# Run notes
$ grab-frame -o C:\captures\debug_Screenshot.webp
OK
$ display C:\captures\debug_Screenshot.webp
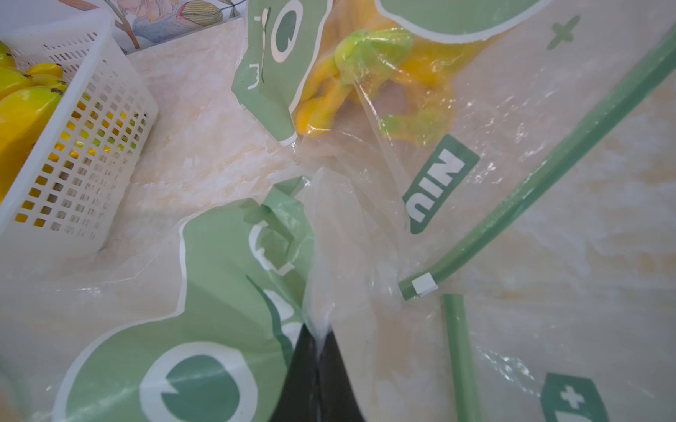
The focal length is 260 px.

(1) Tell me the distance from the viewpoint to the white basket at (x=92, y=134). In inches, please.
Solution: 9.4 inches
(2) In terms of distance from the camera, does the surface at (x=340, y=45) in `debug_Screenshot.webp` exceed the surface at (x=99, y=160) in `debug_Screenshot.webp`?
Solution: no
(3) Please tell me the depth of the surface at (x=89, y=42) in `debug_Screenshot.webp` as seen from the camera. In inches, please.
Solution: 10.4 inches
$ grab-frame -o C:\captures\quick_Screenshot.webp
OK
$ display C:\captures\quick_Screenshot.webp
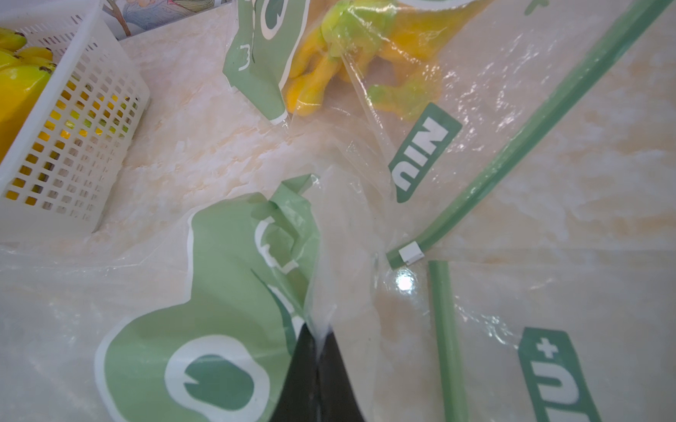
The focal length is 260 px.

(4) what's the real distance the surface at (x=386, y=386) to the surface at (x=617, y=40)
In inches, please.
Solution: 8.7 inches
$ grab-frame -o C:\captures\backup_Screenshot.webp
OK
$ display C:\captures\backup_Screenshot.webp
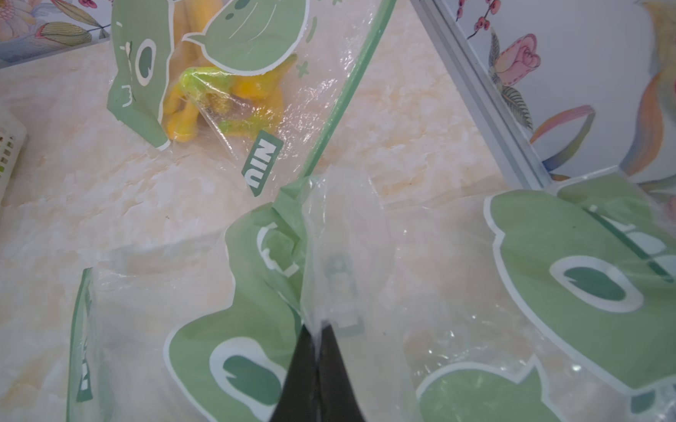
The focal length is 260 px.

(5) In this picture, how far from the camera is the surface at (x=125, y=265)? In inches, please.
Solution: 10.5 inches
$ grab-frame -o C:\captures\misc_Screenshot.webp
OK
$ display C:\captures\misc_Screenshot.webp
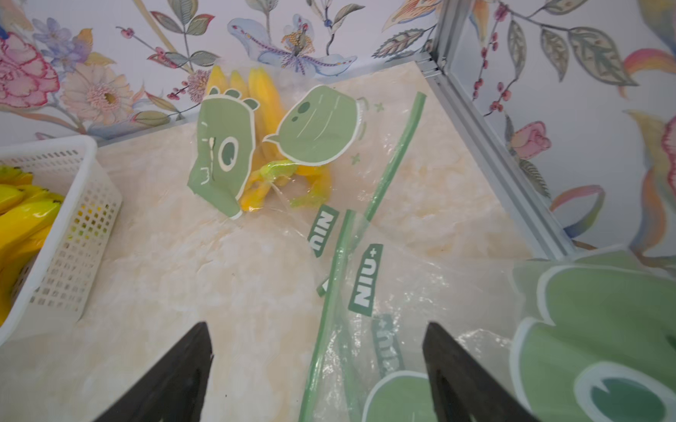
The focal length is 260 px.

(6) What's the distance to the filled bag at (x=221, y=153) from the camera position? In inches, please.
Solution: 13.5 inches
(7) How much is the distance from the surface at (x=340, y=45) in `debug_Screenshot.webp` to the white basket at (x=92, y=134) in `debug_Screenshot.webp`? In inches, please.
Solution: 10.4 inches
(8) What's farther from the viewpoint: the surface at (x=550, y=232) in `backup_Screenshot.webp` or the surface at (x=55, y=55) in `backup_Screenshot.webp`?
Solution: the surface at (x=55, y=55) in `backup_Screenshot.webp`
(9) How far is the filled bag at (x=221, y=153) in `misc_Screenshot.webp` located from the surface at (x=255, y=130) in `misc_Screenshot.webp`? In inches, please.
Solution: 2.7 inches
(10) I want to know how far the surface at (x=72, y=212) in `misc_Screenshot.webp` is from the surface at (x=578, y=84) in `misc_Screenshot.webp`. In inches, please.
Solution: 24.7 inches
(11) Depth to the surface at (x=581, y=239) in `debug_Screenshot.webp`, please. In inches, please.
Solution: 7.3 inches
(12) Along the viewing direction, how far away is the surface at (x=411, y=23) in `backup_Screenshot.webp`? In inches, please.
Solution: 14.4 inches
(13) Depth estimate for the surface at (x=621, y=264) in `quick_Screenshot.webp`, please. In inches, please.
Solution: 6.9 inches
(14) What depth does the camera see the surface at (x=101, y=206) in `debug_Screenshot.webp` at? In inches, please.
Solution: 10.3 inches
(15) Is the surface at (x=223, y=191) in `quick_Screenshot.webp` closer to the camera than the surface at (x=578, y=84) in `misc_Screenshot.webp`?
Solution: yes
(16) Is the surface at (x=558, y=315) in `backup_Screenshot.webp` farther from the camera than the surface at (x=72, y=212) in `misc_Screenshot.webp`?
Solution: no
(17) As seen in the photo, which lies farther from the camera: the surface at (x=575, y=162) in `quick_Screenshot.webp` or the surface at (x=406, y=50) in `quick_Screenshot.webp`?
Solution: the surface at (x=575, y=162) in `quick_Screenshot.webp`
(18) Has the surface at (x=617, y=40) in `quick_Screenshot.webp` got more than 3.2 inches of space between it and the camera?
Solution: yes
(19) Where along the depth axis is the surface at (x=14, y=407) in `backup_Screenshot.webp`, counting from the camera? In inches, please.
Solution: 9.1 inches
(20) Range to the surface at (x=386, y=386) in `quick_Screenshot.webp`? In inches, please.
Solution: 7.1 inches
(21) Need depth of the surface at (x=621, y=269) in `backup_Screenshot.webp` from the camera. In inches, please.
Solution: 7.3 inches
